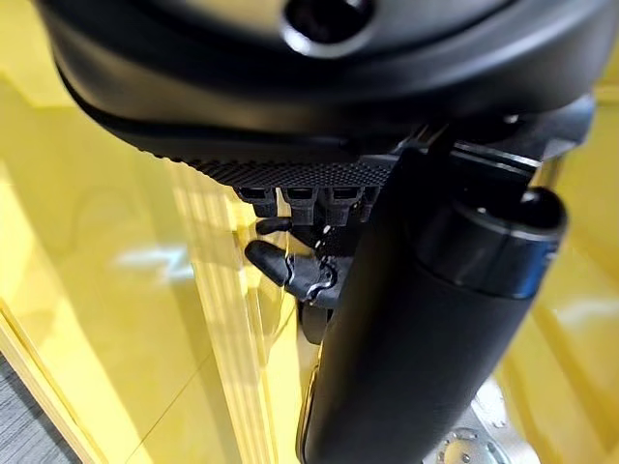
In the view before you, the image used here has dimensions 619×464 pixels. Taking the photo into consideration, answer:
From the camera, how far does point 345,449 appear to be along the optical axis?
0.086 metres

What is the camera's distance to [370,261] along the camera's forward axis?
0.231 feet

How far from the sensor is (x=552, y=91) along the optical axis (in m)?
0.050

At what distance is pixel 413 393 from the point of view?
2.90 inches

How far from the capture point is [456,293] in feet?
0.200

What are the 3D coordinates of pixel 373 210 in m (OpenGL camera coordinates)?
(0.012, 0.008, -0.071)

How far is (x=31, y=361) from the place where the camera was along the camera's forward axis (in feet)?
1.484

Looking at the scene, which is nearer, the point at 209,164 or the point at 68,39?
the point at 68,39

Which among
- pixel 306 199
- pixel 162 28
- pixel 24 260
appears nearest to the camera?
pixel 162 28

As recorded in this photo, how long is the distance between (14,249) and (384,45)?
1.920ft

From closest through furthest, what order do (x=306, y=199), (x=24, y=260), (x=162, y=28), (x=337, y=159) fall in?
(x=162, y=28)
(x=337, y=159)
(x=306, y=199)
(x=24, y=260)

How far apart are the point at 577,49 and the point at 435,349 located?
0.198 ft

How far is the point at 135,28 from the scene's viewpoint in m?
0.046

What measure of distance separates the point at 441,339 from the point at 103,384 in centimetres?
72.8

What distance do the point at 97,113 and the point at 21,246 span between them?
0.531 m

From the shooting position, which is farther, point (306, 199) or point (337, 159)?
point (306, 199)

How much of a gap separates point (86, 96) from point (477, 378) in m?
0.107

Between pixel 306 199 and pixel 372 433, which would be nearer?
pixel 372 433

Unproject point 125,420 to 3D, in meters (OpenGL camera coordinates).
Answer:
(-0.426, -0.383, -0.632)

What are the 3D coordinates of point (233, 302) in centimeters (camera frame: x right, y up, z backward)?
(-8.1, -5.3, -26.6)

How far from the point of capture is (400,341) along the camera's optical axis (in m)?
0.070

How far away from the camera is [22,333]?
1.432ft
